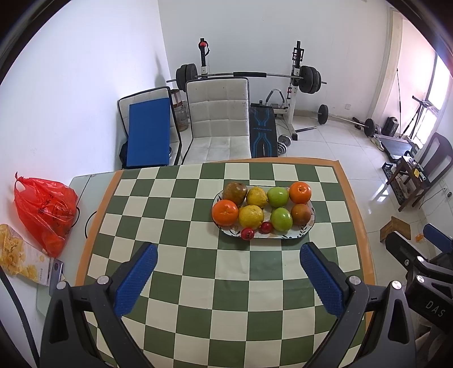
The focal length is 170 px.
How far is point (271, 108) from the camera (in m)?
1.870
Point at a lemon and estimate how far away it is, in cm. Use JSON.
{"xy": [257, 197], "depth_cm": 43.6}
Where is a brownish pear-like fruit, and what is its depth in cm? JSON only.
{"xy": [234, 192], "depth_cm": 43.9}
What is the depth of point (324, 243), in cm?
40.6
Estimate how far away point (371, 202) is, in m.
1.297
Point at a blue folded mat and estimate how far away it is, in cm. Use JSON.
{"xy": [149, 132], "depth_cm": 98.4}
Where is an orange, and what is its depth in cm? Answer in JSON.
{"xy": [300, 192], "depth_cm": 42.9}
